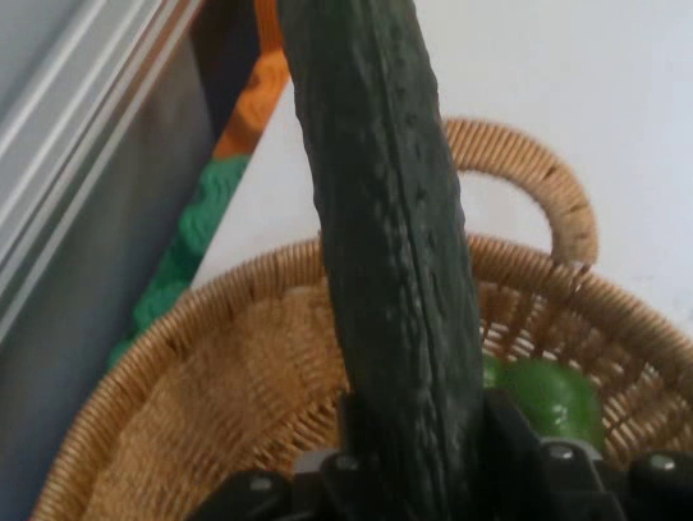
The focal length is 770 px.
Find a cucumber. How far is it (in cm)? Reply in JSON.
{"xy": [384, 176], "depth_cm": 14.6}
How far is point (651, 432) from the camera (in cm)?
29.9
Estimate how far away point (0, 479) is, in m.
0.560
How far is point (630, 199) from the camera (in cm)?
41.4
